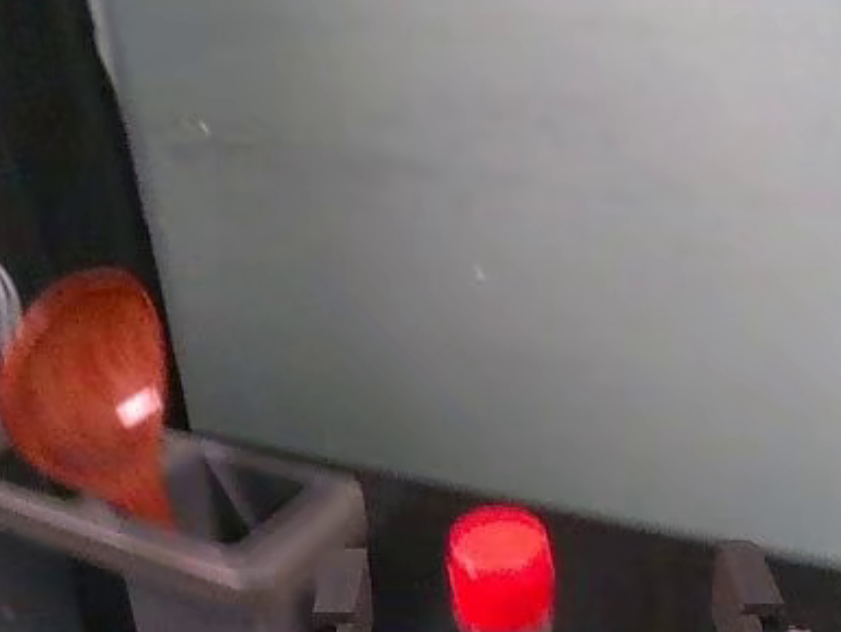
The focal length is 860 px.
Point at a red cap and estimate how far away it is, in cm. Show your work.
Location: (496, 547)
Edges: (448, 571), (553, 571)
Size in the image = 553 − 448 = 105 px
True size ≈ 3.0 cm
Depth = focal length × true size ÷ size in the image = 860 × 3.0 ÷ 105 = 24.6 cm
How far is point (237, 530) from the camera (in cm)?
32.0
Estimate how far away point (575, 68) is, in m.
0.775
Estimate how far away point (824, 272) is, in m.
0.747
